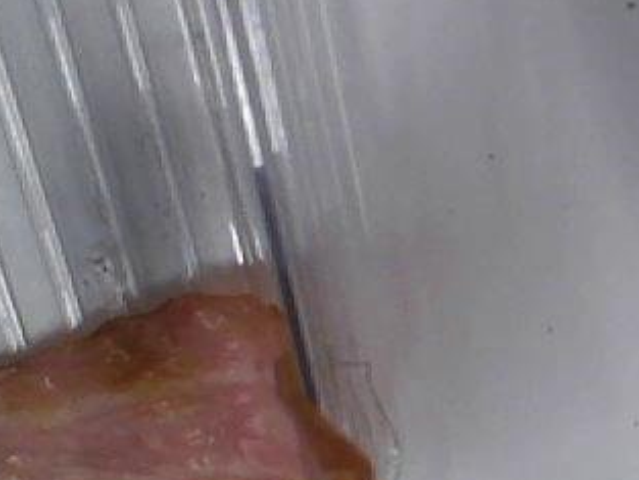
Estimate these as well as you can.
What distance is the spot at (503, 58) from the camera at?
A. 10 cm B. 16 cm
B.
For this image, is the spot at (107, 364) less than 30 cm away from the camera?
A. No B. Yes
B.
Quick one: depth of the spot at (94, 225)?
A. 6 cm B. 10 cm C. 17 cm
C.
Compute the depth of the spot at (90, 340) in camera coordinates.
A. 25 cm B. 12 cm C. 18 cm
C.
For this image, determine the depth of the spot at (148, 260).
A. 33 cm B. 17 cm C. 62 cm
B.
